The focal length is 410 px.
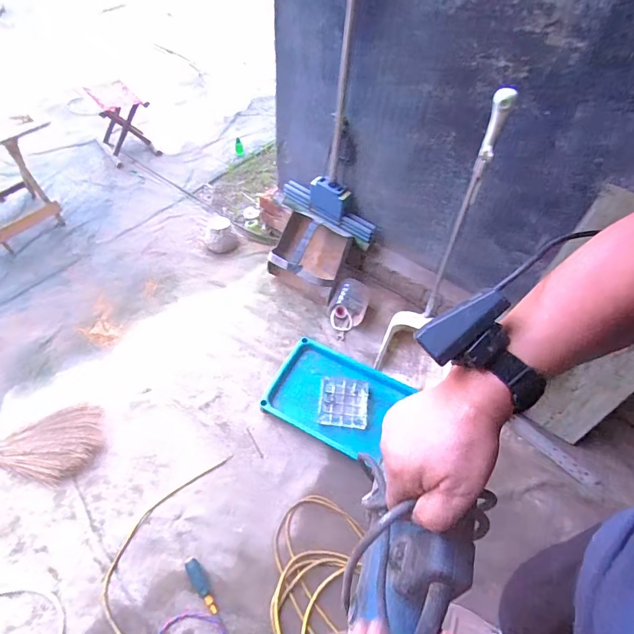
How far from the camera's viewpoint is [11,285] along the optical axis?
157.7 centimetres

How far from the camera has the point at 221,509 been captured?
3.478ft

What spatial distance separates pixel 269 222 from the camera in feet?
5.387

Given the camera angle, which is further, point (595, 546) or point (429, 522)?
point (595, 546)

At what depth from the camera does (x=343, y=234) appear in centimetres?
138.2

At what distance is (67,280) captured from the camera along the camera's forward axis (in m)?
1.618

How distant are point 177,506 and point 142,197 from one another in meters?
1.457

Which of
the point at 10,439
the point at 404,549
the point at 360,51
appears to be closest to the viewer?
the point at 404,549

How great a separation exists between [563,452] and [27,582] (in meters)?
1.416

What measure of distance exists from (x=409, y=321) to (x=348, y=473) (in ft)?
1.712

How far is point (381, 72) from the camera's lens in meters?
1.029

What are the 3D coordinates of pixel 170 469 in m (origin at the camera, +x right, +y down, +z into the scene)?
(-0.396, 0.413, 1.110)

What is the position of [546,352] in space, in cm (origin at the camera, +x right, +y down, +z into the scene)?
(17.0, 2.6, 30.2)

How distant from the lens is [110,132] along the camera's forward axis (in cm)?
218.8

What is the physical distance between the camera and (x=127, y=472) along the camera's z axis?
1085 millimetres

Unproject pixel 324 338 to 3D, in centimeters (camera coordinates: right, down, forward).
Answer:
(2.5, 7.3, 138.2)

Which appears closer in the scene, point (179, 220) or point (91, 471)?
point (91, 471)

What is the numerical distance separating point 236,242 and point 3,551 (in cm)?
122.7

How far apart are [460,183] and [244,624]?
122.3 cm

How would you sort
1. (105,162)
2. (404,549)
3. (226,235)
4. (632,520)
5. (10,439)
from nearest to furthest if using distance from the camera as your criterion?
1. (404,549)
2. (632,520)
3. (10,439)
4. (226,235)
5. (105,162)

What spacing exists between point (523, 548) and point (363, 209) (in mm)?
1052

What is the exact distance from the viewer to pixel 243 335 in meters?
1.395

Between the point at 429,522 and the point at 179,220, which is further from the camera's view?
the point at 179,220
